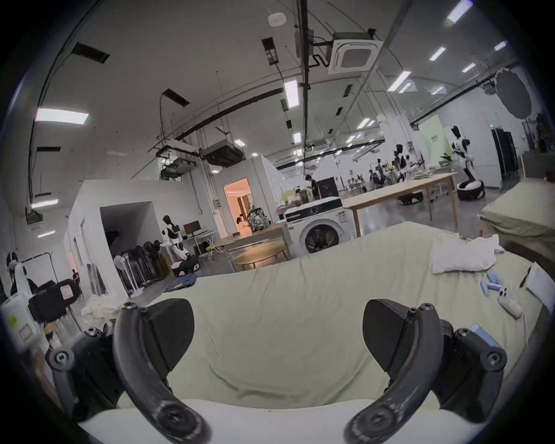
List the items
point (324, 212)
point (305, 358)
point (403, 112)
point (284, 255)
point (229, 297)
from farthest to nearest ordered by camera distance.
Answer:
point (403, 112) → point (284, 255) → point (324, 212) → point (229, 297) → point (305, 358)

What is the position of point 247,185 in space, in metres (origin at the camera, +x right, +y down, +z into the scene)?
(-1.338, -1.638, 7.115)

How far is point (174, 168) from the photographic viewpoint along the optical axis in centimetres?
513.6

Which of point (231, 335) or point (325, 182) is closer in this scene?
point (231, 335)

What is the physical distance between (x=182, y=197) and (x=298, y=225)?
5.837 metres

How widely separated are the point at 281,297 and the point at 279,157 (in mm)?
8777

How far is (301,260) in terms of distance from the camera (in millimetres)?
1063

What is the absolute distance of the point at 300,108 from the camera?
701.0cm

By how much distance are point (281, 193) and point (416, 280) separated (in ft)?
26.910

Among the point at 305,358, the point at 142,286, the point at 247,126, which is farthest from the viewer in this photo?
the point at 247,126

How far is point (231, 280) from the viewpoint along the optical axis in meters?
1.069

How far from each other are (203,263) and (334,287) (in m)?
4.618

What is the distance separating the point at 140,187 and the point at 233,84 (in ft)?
14.810

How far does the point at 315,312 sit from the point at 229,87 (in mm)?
6393

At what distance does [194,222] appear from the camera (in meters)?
5.642

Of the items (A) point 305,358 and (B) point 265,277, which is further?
(B) point 265,277

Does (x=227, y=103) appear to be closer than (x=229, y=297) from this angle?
No

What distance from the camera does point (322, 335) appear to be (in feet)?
1.337

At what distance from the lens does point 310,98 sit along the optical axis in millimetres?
6194

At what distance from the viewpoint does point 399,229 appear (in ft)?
3.023

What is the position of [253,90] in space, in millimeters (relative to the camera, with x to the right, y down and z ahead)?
(-844, -4727, 4657)

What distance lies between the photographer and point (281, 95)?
5661 mm

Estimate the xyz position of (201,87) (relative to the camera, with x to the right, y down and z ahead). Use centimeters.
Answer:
(-241.4, -432.1, 371.6)
